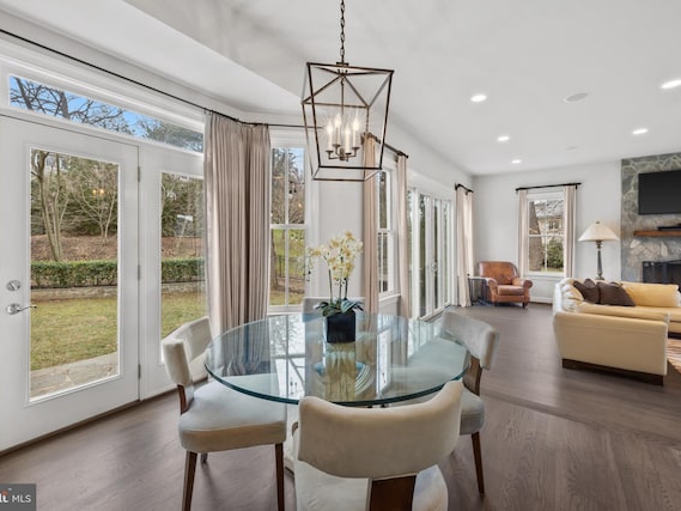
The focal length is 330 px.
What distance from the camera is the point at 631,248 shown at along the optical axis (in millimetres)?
6665

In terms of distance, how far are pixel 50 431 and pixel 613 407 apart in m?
4.30

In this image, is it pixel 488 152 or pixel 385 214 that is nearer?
pixel 385 214

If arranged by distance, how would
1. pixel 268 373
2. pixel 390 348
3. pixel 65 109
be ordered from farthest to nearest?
pixel 65 109
pixel 390 348
pixel 268 373

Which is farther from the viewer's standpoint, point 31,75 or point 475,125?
point 475,125

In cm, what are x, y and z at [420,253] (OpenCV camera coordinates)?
(142, -4, 579)

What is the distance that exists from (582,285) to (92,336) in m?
5.73

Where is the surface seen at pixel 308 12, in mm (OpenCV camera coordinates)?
(-242, -1809, 2420)

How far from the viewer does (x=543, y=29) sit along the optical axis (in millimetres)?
2629

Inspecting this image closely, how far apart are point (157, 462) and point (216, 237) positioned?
5.82 ft

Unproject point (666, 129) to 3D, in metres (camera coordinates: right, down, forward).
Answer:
(4.93, -1.90, 5.00)

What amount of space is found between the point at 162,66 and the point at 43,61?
0.74 m

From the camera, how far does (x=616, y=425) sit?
244 cm

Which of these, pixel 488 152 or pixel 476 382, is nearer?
pixel 476 382

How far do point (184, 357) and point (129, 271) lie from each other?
4.81ft

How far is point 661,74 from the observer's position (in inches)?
131

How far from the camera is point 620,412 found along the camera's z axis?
2.65 m

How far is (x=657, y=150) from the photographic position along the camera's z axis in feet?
20.0

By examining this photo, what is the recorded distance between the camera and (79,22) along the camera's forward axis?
2073mm

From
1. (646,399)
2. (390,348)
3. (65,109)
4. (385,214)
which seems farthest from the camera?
(385,214)

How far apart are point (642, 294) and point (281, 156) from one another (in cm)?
572

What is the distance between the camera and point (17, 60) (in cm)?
205

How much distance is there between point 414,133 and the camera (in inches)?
200
